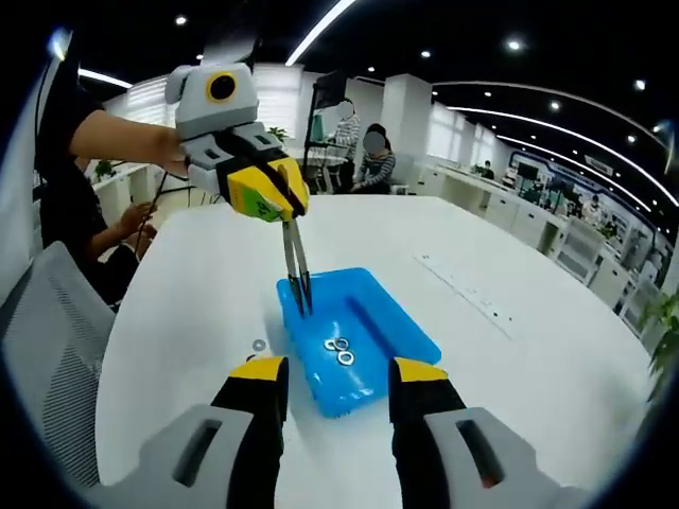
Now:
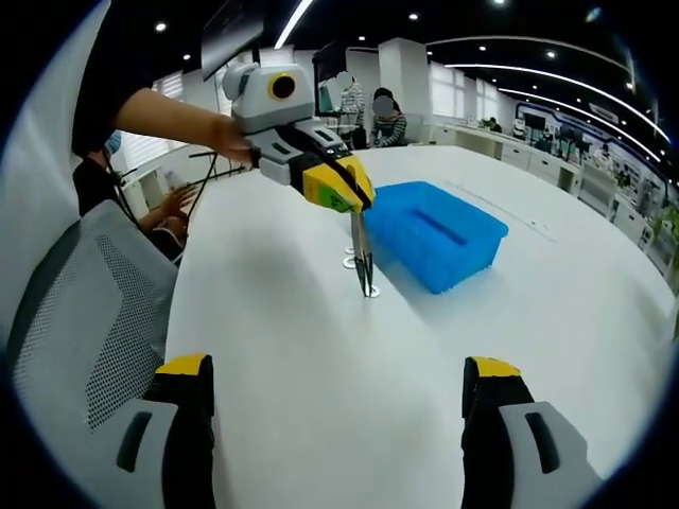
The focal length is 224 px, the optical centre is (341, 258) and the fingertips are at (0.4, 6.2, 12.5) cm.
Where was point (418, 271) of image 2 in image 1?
[320, 390]
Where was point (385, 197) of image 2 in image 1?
[324, 284]
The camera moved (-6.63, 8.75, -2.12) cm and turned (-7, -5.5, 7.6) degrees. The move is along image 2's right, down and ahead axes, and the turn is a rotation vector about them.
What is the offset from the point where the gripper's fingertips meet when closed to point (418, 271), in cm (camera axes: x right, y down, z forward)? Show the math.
Match in image 1: (320, 390)
Lens distortion: too large to triangulate
Estimated depth ≈ 21.8 cm
Right of the camera ≈ 7.9 cm
Down from the camera ≈ 1.4 cm
Offset = (right, down, depth) - fingertips = (7.9, 1.4, 21.8) - (0.4, 6.2, 12.5) = (7.5, -4.8, 9.3) cm
Is that point where the fingertips would close? no
